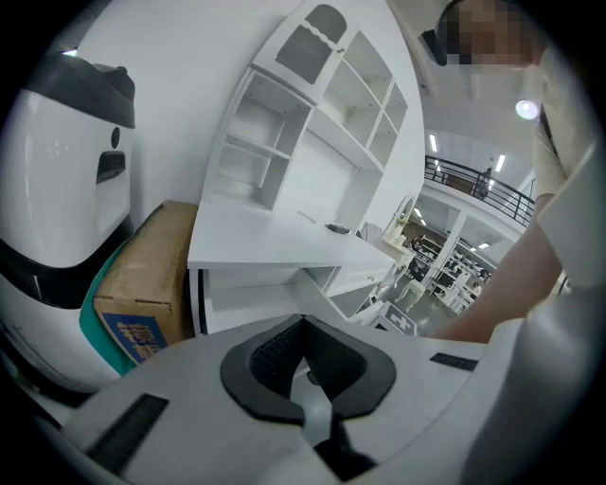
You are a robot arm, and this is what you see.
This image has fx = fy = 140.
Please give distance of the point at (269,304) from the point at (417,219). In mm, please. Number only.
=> 6587
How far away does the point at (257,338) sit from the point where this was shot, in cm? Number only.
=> 6.4
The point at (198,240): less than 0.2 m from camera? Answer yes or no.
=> no
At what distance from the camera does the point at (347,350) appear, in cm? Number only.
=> 5.8
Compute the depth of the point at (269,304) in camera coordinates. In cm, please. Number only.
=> 42.2
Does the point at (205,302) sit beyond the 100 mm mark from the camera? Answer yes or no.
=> yes
